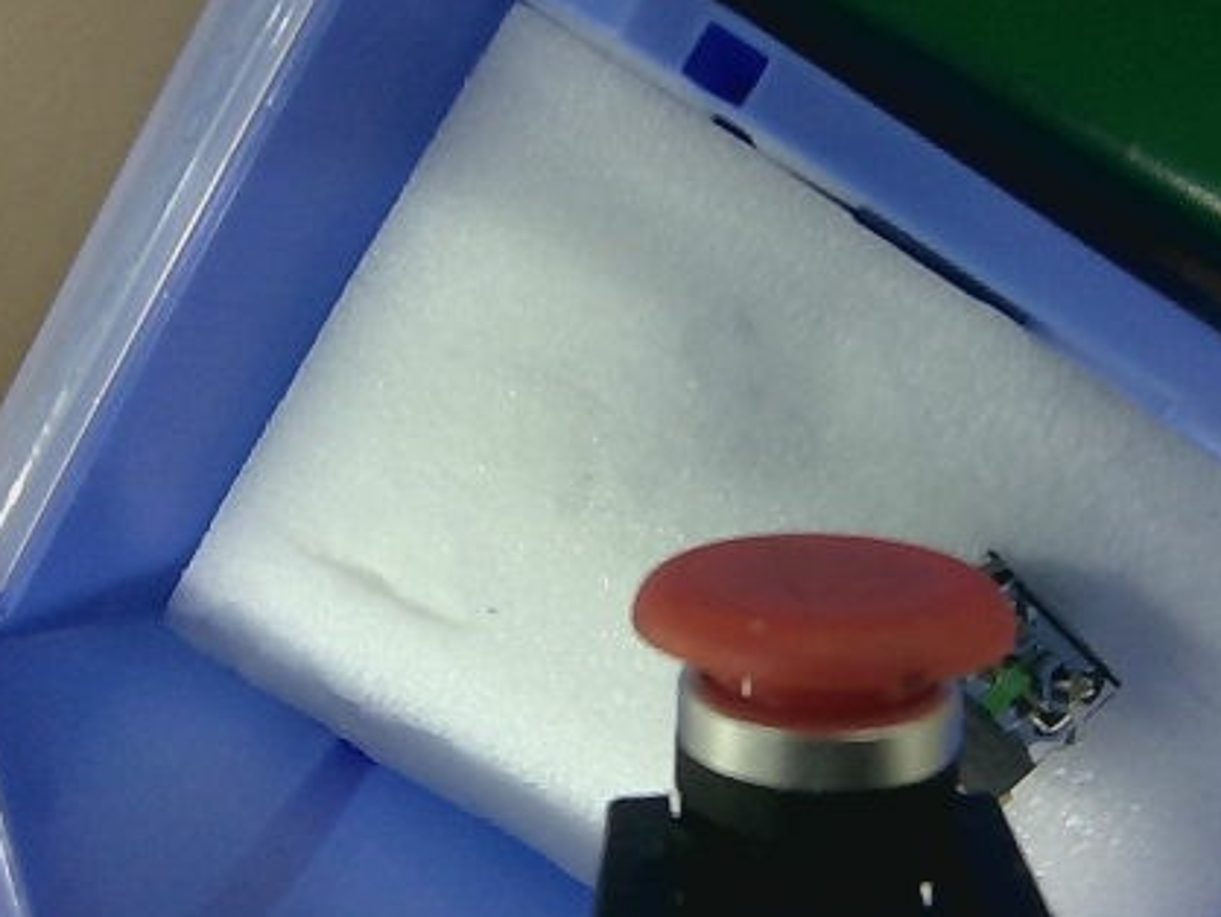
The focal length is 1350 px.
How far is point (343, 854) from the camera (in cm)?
30.7
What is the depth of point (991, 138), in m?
0.266
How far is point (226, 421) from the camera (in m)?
0.315
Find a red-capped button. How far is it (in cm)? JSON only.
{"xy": [807, 626], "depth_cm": 14.4}
